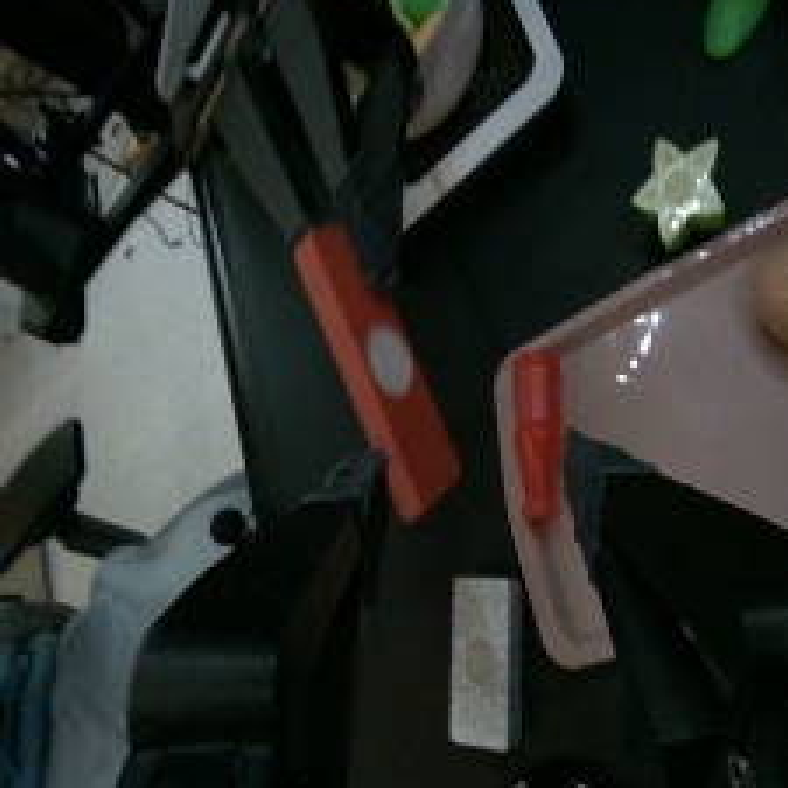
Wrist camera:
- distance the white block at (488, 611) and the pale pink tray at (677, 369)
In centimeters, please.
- My estimate is 15.9 centimeters.
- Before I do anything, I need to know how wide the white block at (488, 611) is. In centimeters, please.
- The white block at (488, 611): about 4.2 centimeters.
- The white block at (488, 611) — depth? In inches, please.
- Its depth is about 13.4 inches.
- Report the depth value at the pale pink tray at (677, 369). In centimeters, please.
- Roughly 32.9 centimeters.
